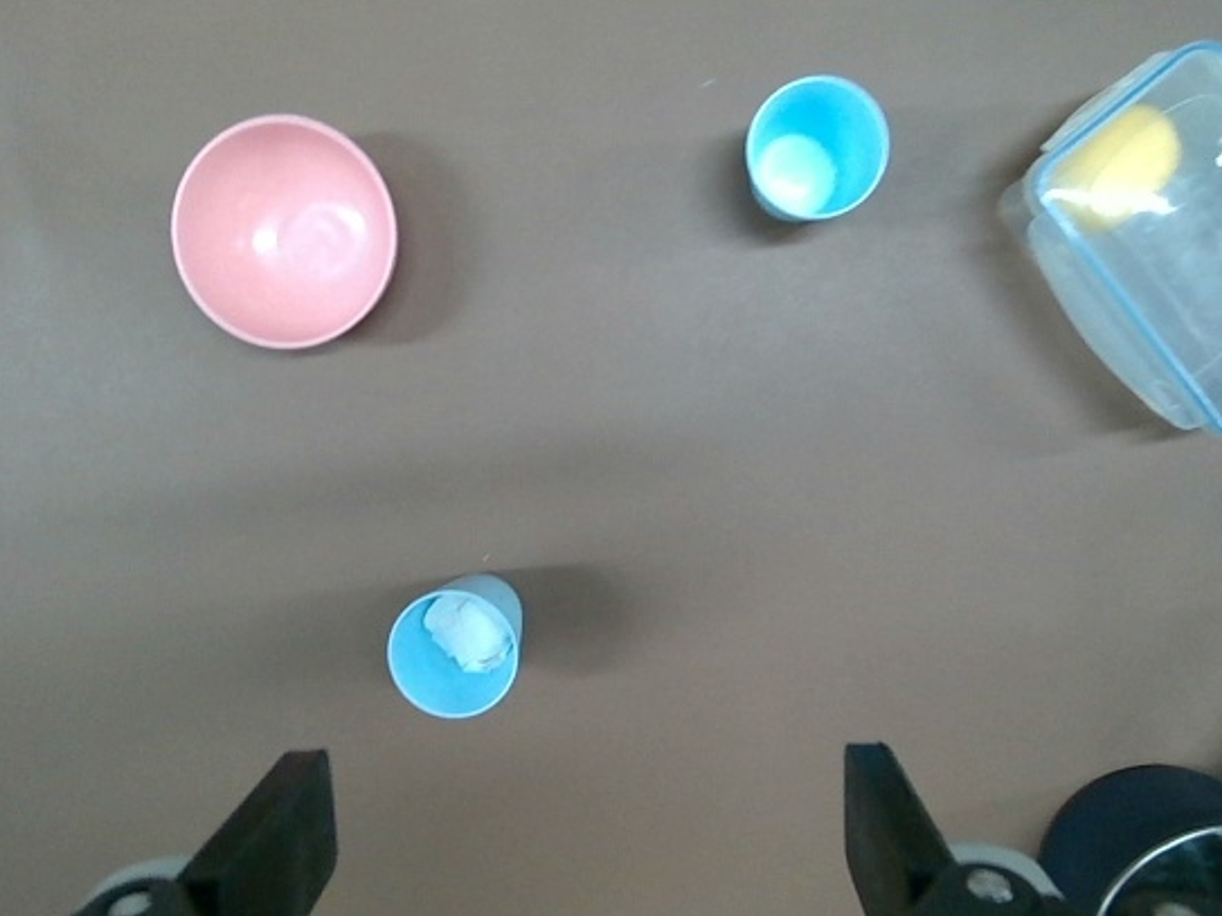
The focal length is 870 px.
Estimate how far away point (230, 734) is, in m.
0.601
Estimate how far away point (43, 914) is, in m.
0.617
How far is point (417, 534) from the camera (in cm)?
58.4
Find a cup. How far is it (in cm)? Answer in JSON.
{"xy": [815, 149], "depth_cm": 55.0}
